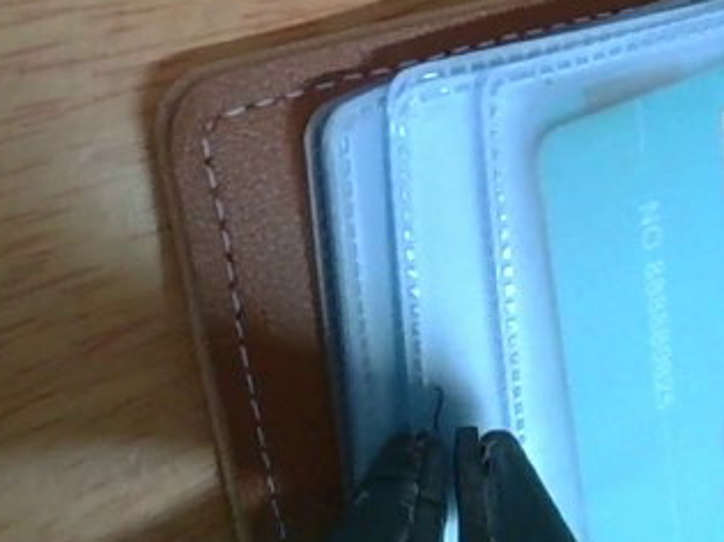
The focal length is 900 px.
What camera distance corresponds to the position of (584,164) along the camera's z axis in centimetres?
9.0

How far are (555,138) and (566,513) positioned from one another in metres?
0.046

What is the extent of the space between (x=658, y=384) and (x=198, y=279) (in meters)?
0.057

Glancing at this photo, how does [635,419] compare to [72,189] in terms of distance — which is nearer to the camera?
[72,189]

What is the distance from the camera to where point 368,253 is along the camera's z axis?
0.272 feet

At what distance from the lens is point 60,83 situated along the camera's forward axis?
0.068 metres

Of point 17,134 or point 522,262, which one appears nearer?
point 17,134

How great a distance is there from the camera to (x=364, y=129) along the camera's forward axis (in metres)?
0.078

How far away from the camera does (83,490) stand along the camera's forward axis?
8.1cm

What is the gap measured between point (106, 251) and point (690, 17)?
0.064m

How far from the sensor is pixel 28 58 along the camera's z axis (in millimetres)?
66

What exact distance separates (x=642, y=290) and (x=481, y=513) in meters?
0.035

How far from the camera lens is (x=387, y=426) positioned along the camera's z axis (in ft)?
0.298

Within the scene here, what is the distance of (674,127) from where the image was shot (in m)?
0.094

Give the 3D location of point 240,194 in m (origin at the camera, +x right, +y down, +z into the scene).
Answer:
(-0.010, -0.007, 0.078)

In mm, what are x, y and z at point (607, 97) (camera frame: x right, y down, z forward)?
(25, -18, 89)

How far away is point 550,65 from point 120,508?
0.186 feet

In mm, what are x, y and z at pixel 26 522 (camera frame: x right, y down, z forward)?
(-27, 20, 79)

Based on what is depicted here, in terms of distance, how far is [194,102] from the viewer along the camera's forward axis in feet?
0.241

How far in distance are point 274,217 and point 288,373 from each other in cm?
1.6

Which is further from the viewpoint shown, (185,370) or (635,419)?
(635,419)
